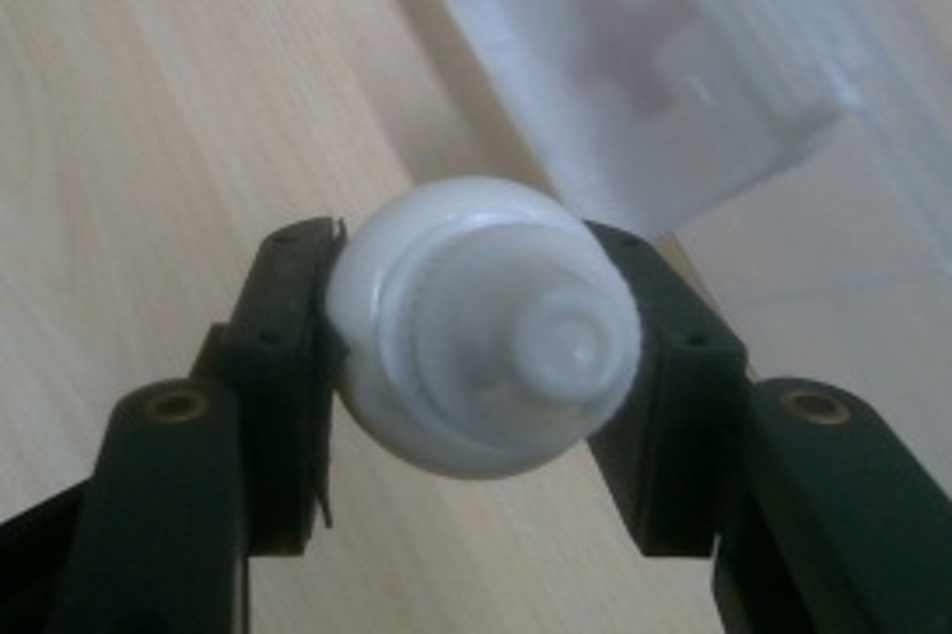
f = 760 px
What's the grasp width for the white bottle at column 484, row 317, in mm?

Roughly 31 millimeters.

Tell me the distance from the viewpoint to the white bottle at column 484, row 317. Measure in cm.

It's roughly 7.1 centimeters from the lens.

